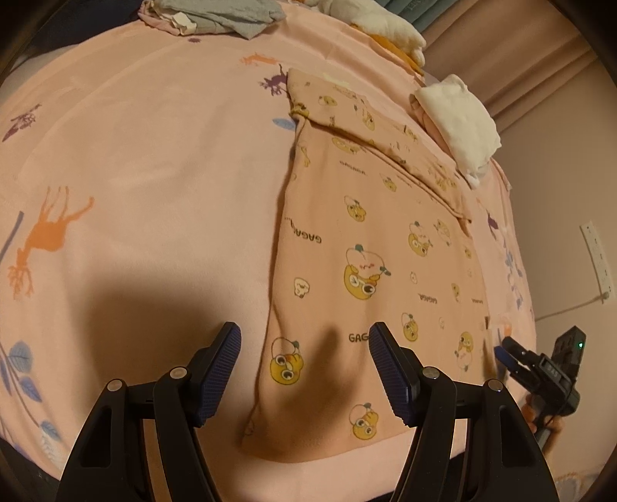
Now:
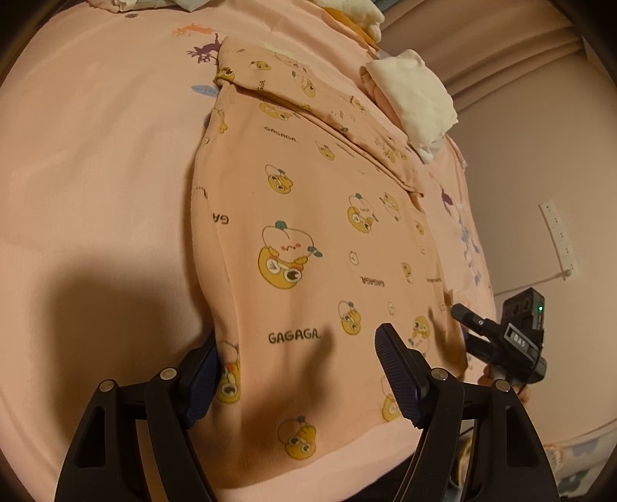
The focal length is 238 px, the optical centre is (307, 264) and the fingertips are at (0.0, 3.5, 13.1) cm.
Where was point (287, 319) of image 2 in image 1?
[363, 323]
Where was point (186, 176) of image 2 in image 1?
[277, 201]
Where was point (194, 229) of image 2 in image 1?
[292, 247]
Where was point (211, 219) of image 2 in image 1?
[307, 239]
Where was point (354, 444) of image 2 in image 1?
[403, 435]
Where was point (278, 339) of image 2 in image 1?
[356, 338]
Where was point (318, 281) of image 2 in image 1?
[387, 295]
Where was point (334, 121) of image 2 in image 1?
[393, 153]
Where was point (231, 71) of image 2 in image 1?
[305, 107]
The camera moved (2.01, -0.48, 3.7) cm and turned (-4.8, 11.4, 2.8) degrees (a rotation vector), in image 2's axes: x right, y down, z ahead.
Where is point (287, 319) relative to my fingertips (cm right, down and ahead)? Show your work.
Match in image 1: (363, 323)
Lens distortion: too large to triangulate
Estimated depth ~ 13.4 cm
Right of the camera = (x - centre x) * depth / focal length = (287 - 307) * 13.4 / 238 = -1.1 cm
Down from the camera = (y - centre y) * depth / focal length = (319 - 264) * 13.4 / 238 = 3.1 cm
From the fingertips = (right, down, depth) - fingertips = (-1.1, 3.1, 13.4) - (0.0, 3.5, 13.1) = (-1.1, -0.4, 0.3) cm
Would the fingertips close on that exact spot? yes
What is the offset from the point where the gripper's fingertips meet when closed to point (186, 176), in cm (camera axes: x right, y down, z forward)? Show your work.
Match in image 1: (277, 201)
Lens distortion: too large to triangulate
Estimated depth ~ 12.5 cm
Right of the camera ~ -7.4 cm
Down from the camera ~ -5.4 cm
From the fingertips = (right, down, depth) - fingertips = (-7.4, -5.4, 12.5) - (0.0, 3.5, 13.1) = (-7.4, -8.9, -0.6) cm
Would the fingertips close on that exact spot? no
